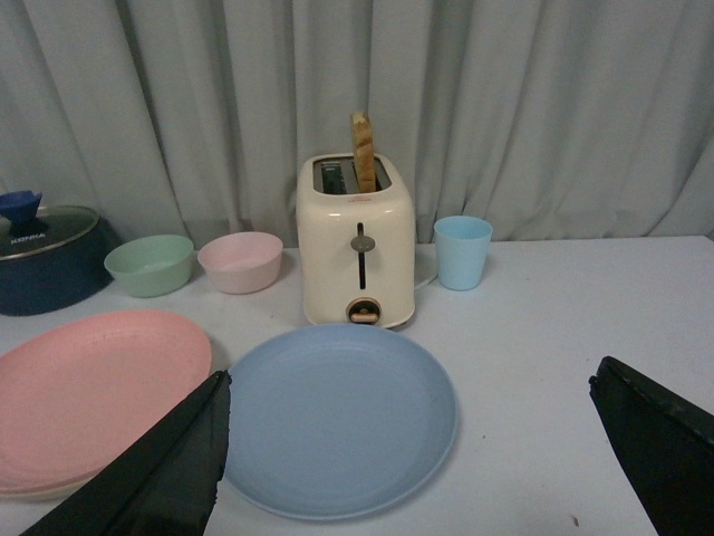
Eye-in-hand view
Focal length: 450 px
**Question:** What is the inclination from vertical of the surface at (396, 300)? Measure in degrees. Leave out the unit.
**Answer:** 4

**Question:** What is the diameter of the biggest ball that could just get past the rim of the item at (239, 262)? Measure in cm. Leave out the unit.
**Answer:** 10.8

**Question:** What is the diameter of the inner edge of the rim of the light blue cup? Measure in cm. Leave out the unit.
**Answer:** 7.5

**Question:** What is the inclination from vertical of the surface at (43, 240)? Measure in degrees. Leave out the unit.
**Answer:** 80

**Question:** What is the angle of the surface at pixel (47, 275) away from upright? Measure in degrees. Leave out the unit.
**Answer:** 4

